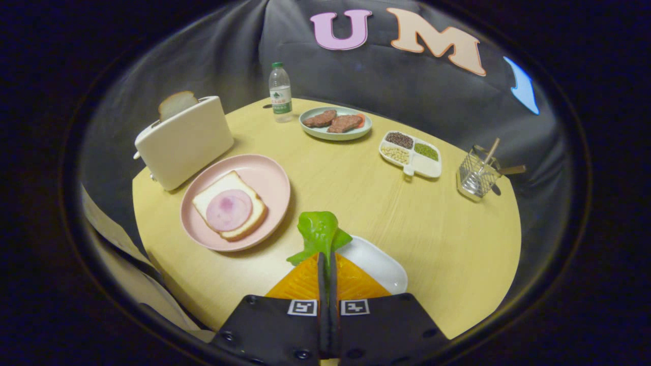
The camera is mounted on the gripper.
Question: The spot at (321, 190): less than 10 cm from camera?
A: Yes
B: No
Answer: B

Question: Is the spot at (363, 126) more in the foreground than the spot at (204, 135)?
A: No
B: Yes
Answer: A

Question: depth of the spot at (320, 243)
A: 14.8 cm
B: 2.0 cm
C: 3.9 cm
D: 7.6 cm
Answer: A

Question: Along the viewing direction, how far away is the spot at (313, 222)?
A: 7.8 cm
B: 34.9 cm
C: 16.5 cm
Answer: C

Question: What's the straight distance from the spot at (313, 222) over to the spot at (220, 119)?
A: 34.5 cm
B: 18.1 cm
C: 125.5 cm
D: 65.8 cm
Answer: A

